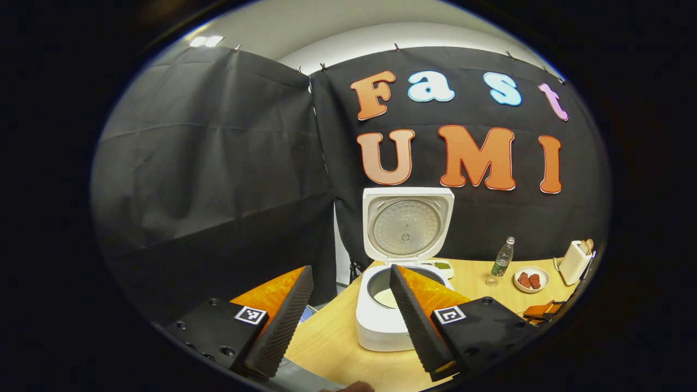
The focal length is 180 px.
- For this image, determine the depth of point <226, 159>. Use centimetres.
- 52.8 centimetres
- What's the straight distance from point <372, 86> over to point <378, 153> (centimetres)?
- 48.4 centimetres
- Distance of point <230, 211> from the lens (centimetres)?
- 53.3 centimetres
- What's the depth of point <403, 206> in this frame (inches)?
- 17.2 inches
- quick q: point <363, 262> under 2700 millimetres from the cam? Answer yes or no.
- yes
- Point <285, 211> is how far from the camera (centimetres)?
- 79.3 centimetres
